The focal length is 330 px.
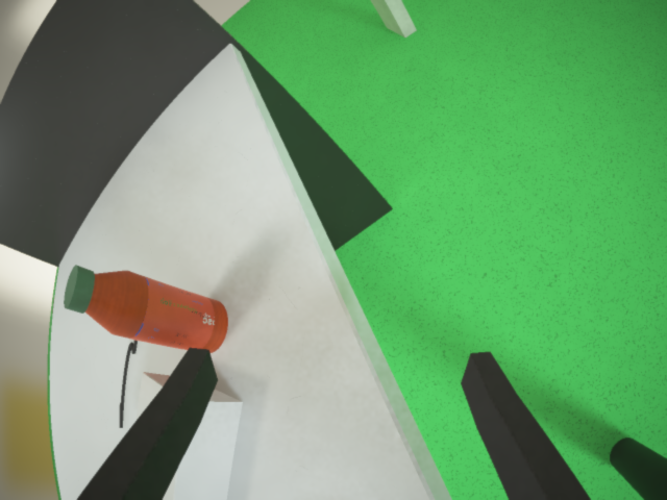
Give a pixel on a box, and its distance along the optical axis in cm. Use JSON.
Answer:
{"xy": [205, 448], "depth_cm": 18.7}

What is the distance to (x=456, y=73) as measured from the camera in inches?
46.40

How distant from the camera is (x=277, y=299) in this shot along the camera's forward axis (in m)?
0.236

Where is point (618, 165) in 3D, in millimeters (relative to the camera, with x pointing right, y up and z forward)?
(895, 267, 733)

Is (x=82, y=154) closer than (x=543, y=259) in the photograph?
Yes

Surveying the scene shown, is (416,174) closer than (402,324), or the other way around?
(402,324)

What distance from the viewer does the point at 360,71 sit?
1499 mm

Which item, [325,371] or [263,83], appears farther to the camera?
[263,83]

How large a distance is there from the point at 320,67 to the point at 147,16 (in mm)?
1464

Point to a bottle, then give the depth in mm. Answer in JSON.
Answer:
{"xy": [147, 309], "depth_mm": 194}

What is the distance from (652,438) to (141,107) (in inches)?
56.96

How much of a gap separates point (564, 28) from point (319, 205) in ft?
4.429

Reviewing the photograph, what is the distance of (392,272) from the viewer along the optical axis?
3.436 ft

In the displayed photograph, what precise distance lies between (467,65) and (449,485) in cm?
153.5

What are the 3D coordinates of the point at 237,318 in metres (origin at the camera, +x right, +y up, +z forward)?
(-0.077, -0.055, 0.251)

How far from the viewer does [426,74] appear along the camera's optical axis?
1.262 metres

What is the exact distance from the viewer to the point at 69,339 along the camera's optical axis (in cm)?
49.4

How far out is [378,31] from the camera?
1.556 m

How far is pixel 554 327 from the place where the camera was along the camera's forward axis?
72.7 centimetres
